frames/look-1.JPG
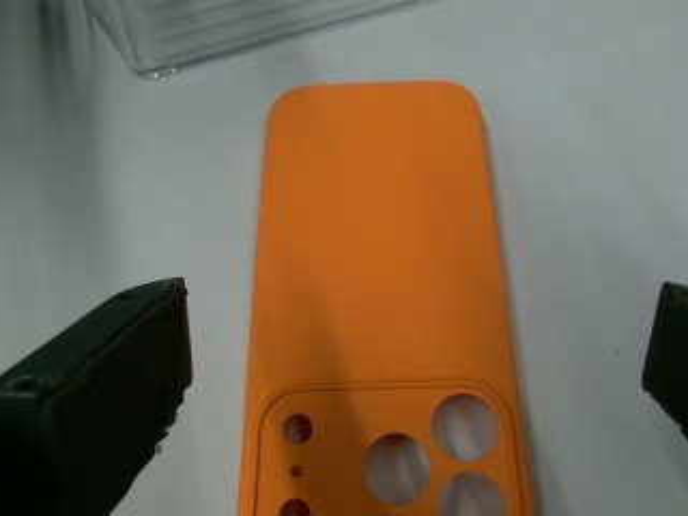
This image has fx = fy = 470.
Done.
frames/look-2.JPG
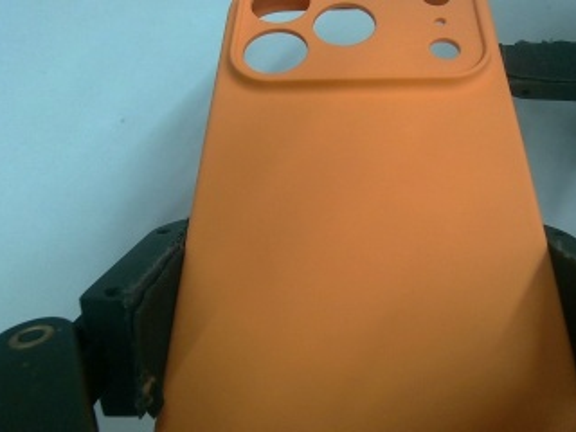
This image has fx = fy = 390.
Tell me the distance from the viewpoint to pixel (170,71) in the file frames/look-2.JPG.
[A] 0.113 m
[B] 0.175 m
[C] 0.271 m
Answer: [B]
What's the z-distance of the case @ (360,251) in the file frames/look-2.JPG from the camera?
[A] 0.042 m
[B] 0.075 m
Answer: [B]
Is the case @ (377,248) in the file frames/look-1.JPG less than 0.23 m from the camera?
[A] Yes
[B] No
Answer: [A]
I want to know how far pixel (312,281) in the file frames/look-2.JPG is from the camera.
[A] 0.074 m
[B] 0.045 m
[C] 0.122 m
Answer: [A]
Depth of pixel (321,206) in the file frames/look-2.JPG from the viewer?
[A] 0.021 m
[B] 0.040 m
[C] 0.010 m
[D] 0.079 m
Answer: [D]
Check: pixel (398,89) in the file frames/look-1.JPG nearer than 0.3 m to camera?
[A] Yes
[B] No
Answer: [A]
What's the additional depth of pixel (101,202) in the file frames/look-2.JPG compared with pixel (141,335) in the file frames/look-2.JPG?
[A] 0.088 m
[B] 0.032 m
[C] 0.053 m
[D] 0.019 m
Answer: [A]
